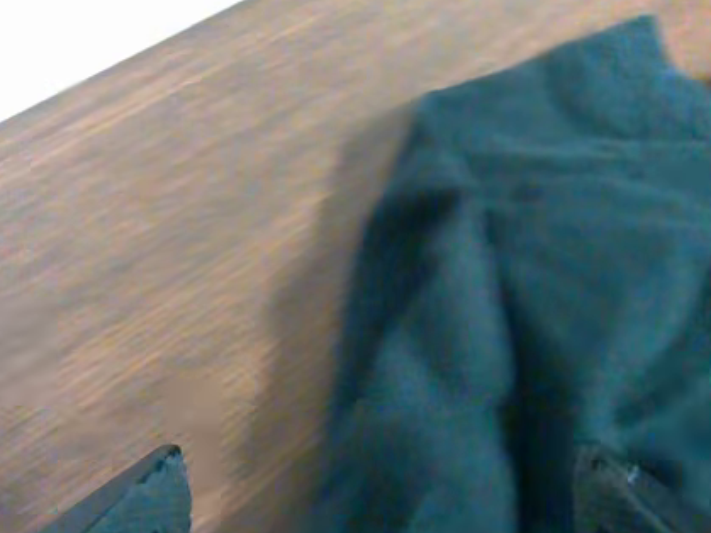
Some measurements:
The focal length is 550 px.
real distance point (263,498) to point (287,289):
2 inches.
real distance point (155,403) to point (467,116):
5 inches.
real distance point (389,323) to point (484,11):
5 inches.
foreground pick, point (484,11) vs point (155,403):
Point (155,403).
